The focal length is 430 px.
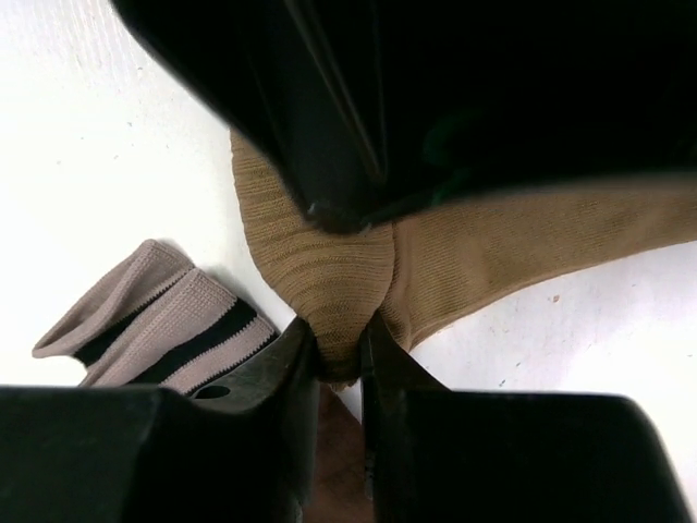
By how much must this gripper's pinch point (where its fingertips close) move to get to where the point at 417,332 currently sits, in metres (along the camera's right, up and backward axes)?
(0.027, -0.008, -0.003)

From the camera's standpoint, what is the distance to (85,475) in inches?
1.20

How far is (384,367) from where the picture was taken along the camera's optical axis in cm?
8.9

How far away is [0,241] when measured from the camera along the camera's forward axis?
16.1cm

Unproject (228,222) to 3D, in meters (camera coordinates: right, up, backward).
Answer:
(-0.046, 0.013, -0.153)

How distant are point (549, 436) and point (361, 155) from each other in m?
0.056

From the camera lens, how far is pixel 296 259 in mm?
125

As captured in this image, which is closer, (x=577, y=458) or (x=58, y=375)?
(x=577, y=458)

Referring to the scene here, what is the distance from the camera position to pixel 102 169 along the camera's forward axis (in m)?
0.149

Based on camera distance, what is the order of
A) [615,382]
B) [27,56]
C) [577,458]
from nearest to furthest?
[577,458], [27,56], [615,382]

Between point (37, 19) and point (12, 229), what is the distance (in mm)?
75

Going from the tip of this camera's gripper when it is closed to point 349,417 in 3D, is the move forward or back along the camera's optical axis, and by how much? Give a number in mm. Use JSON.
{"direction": "forward", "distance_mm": 20}

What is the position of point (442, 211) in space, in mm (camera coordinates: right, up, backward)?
(28, 16, -141)

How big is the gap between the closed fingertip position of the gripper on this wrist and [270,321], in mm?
32

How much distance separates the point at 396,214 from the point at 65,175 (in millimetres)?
131

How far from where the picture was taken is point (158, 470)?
0.035 meters

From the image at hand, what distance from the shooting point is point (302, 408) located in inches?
3.53

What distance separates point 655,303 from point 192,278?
0.534ft

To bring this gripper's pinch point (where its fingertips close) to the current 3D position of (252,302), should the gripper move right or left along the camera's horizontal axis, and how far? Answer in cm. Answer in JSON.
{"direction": "left", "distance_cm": 3.5}

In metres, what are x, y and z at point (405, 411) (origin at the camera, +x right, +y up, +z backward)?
(0.004, -0.012, -0.034)

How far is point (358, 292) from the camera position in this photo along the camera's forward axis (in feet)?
0.411

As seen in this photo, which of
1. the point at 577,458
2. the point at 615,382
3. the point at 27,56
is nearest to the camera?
the point at 577,458

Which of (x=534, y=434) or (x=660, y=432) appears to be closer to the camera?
(x=534, y=434)

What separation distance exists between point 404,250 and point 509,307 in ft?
0.158

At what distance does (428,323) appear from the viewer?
15.2 centimetres
